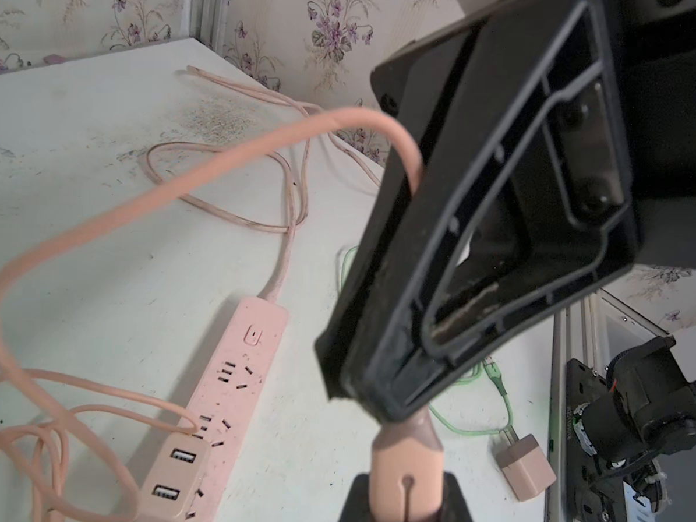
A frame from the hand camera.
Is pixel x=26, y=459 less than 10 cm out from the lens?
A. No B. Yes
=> A
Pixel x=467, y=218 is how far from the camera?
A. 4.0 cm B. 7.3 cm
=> B
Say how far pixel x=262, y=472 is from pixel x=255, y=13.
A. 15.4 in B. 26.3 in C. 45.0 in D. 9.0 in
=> B
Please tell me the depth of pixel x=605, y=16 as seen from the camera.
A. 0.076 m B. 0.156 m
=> A
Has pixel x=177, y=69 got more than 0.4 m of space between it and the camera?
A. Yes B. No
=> A
